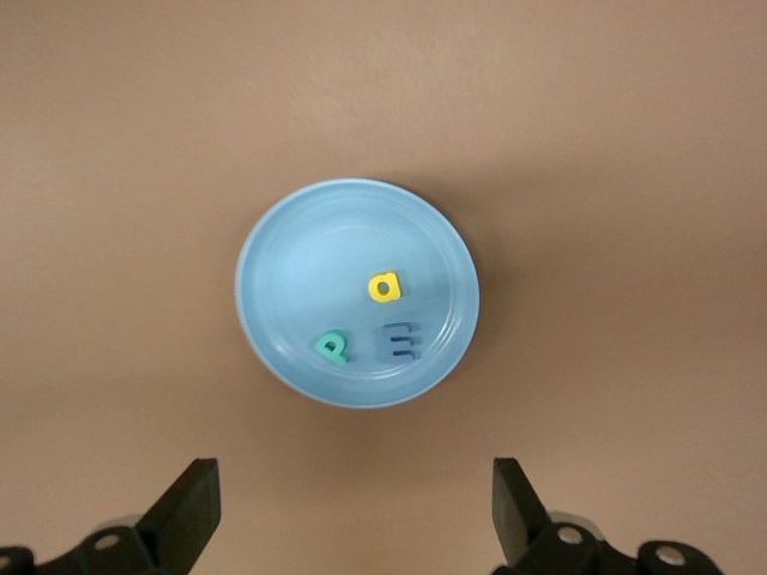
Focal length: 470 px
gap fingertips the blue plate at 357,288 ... 24 cm.
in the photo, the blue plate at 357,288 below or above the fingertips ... Above.
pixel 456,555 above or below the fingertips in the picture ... Below.
